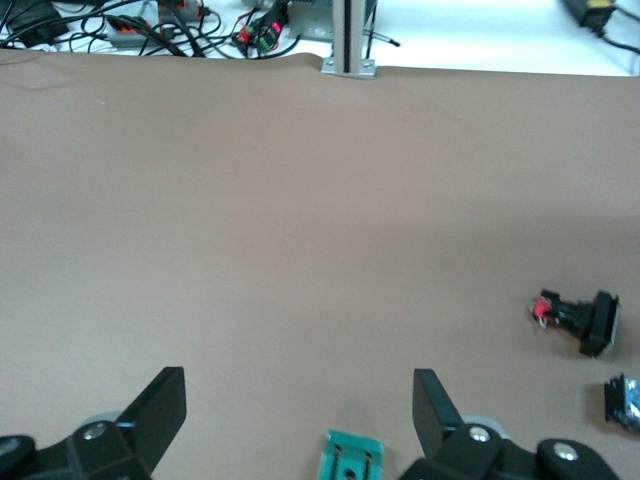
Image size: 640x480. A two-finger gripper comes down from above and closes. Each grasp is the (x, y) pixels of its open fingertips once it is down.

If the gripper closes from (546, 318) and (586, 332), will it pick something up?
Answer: No

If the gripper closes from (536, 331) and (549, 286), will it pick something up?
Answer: Yes

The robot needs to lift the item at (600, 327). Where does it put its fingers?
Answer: [[531, 284], [613, 360]]

